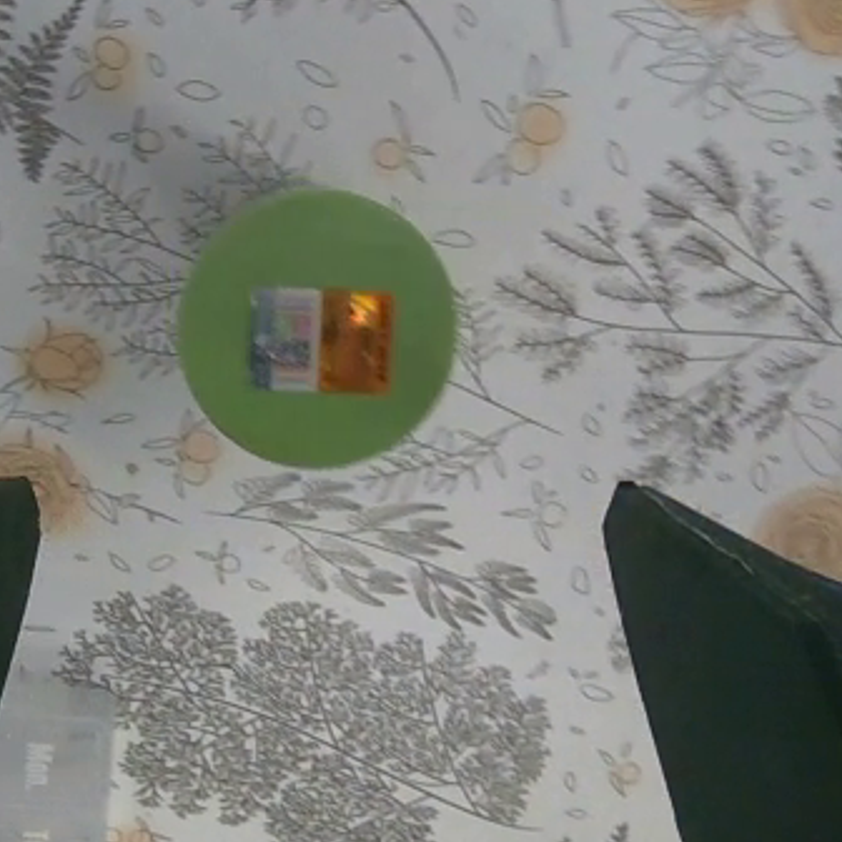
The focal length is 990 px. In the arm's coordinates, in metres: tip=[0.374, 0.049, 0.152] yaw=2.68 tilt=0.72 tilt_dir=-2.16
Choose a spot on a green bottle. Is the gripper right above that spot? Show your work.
Green bottle: at (319, 327)
Going straight down, the gripper lands at: (307, 465)
Error right in the image: about 0.001 m
Error up in the image: about 0.025 m
Image right, in the arm's axes = (cos(yaw), sin(yaw)) = (cos(2.68), sin(2.68)) = (-0.895, 0.445)
Image up, in the arm's axes = (-sin(yaw), cos(yaw)) = (-0.445, -0.895)
Move = error right * image right + error up * image up = 0.001 * (-0.895, 0.445) + 0.025 * (-0.445, -0.895) = (-0.012, -0.022) m
Target = tip + move = (0.374, 0.049) + (-0.012, -0.022) = (0.362, 0.027) m
Distance to move = sqrt((-0.012)^2 + (-0.022)^2) = 0.025 m
Lined up (within 0.02 m)? 0.025 >= 0.02, so no
